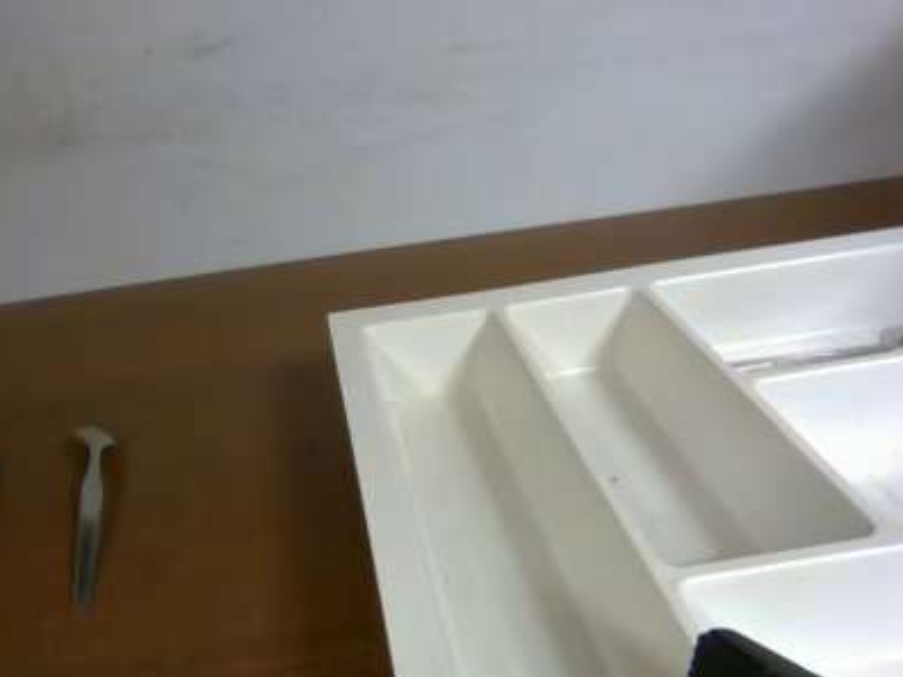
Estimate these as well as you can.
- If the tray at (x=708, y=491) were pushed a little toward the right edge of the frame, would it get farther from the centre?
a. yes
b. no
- a
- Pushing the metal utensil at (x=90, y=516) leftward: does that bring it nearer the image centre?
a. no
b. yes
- a
